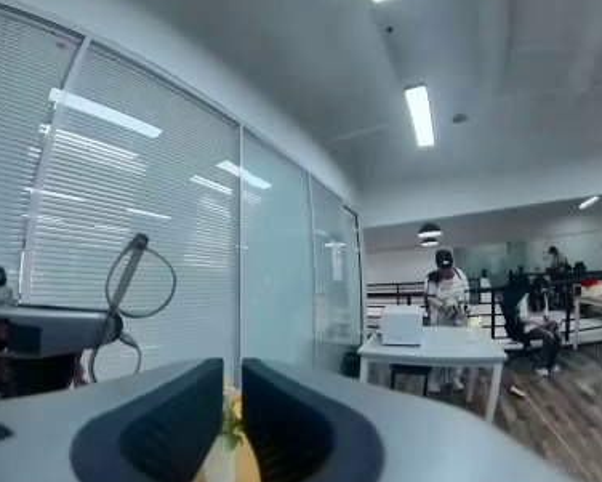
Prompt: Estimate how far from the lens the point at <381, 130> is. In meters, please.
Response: Around 3.641 meters.

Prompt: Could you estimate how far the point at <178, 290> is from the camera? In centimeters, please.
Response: The depth is 102.0 centimeters.

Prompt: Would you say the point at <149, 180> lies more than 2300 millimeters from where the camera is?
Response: no

